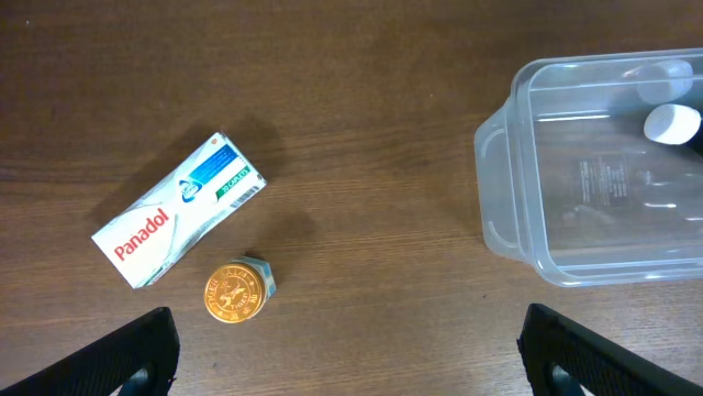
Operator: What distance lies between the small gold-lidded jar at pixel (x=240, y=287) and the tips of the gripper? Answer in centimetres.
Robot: approx. 15.9 cm
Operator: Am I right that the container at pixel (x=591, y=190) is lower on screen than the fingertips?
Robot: no
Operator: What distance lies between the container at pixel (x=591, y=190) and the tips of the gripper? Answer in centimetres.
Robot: approx. 29.6 cm
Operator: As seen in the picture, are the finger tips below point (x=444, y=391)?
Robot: no
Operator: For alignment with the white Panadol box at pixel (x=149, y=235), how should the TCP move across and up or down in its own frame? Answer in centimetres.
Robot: 14.5 cm left / 6.3 cm down
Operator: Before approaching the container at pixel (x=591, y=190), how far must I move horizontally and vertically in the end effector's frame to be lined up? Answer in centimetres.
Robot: 20.5 cm right / 5.5 cm down
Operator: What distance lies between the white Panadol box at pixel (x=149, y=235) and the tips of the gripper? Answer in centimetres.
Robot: approx. 21.5 cm
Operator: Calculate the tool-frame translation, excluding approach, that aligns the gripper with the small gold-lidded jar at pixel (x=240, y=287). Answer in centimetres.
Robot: 7.4 cm left / 8.3 cm down
